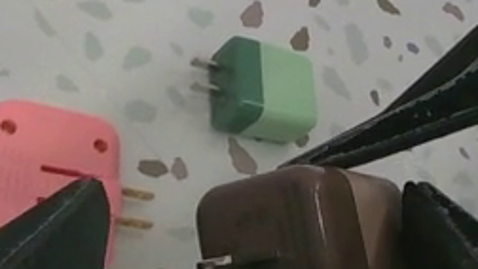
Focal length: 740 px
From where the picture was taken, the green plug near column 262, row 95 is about 334 mm away.
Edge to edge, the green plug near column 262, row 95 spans 48 mm.
